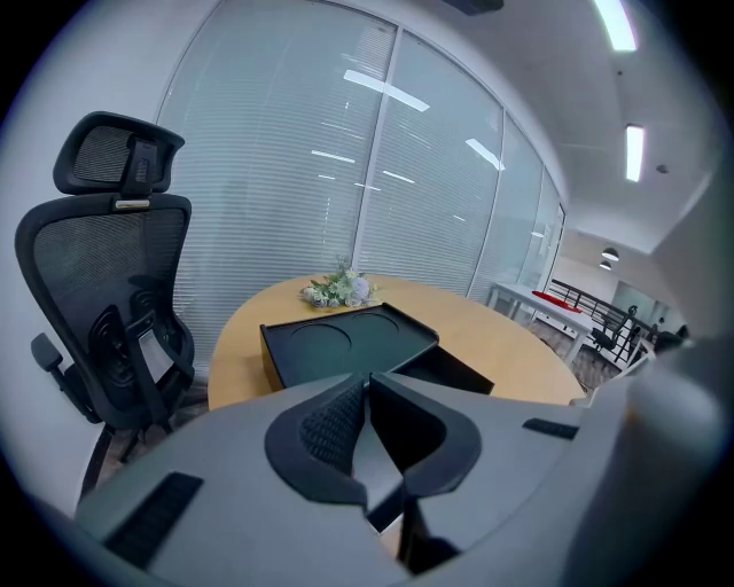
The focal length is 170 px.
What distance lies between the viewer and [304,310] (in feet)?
1.355

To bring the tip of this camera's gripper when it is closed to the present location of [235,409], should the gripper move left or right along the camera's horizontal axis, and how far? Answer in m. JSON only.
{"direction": "left", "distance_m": 0.065}

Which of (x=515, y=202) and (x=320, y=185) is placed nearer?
(x=320, y=185)

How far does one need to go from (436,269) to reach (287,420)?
1.187 m

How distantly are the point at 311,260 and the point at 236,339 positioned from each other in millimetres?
575

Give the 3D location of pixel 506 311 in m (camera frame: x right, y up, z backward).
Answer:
(1.805, -0.248, -1.861)

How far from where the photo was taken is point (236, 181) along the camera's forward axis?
1.771 ft

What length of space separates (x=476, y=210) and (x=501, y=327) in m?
0.972

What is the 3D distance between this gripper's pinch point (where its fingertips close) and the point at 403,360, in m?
0.108

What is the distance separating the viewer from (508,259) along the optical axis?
58.69 inches

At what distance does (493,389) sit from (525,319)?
363.2 cm

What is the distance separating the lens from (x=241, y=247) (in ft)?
2.113

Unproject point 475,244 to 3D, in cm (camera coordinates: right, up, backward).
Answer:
(85.1, 36.6, -119.0)

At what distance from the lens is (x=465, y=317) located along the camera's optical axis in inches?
21.50

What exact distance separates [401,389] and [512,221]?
198.5 cm

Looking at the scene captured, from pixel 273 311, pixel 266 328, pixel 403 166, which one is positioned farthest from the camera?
pixel 403 166

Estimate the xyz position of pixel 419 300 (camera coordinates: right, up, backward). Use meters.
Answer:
(0.200, -0.034, -0.627)

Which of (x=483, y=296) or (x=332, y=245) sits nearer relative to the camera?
(x=332, y=245)

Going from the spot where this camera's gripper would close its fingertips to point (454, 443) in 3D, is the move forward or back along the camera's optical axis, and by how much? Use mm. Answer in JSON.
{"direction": "back", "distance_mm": 68}

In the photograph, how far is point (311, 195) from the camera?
2.229 feet

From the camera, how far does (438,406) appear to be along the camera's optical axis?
0.063m

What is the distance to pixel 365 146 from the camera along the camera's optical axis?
2.192ft

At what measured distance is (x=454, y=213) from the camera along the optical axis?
1003mm

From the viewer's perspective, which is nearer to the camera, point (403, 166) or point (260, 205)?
point (260, 205)

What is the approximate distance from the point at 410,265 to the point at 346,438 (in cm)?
100.2

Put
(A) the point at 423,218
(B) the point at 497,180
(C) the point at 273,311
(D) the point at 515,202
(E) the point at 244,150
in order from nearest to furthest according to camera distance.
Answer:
(C) the point at 273,311, (E) the point at 244,150, (A) the point at 423,218, (B) the point at 497,180, (D) the point at 515,202

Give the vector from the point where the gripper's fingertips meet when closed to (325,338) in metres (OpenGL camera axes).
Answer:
(-0.061, -0.009, -0.112)
